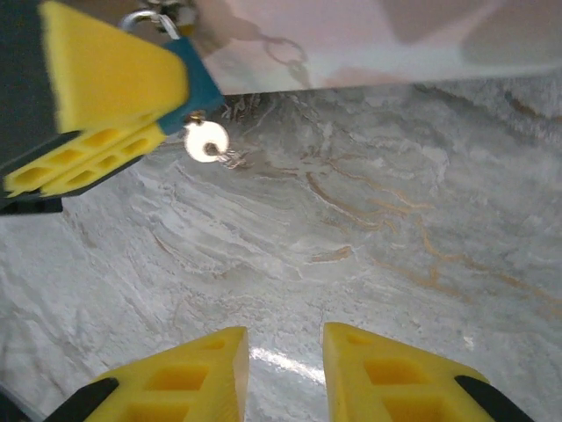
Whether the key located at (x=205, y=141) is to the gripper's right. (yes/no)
No
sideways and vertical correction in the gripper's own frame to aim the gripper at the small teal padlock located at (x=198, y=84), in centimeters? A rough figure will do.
3 centimeters to the left, 6 centimeters up
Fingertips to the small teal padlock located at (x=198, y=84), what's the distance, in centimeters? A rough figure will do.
8 centimeters
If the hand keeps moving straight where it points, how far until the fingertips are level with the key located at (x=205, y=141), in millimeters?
43 millimeters
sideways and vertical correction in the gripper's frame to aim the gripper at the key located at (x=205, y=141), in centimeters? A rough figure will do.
3 centimeters to the left, 4 centimeters up
